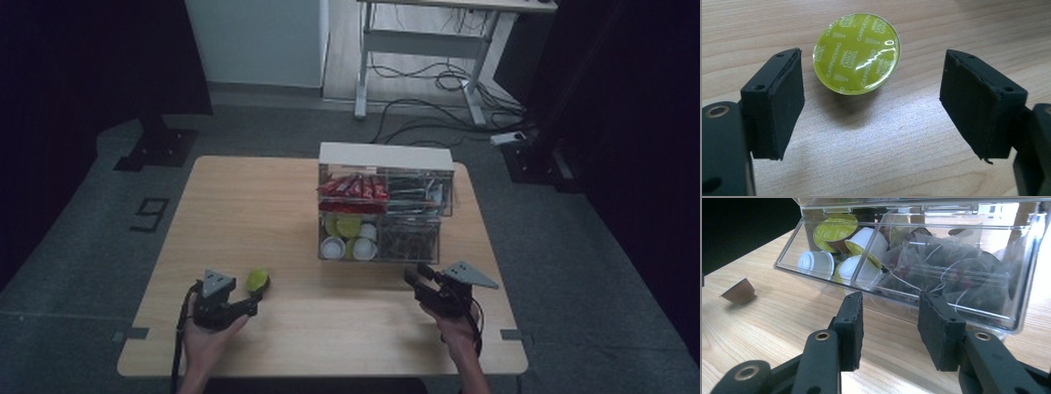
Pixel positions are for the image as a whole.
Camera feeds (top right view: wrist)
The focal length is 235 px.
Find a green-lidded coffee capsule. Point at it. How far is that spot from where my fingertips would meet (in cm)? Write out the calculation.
Where the fingertips would meet: pixel (868, 58), depth ≈ 10.8 cm
Green-lidded coffee capsule: pixel (856, 53), depth ≈ 13.1 cm
Ahead = object depth - fingertip depth = 13.1 - 10.8 = 2.3 cm
Right of the fingertips ≈ -0.6 cm
Down from the fingertips ≈ -0.4 cm
Distance = √(ahead² + right² + down²) = √(2.3² + (-0.6)² + (-0.4)²) = 2.4 cm
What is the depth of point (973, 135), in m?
0.086
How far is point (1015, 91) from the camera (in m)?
0.071
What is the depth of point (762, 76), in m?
0.080
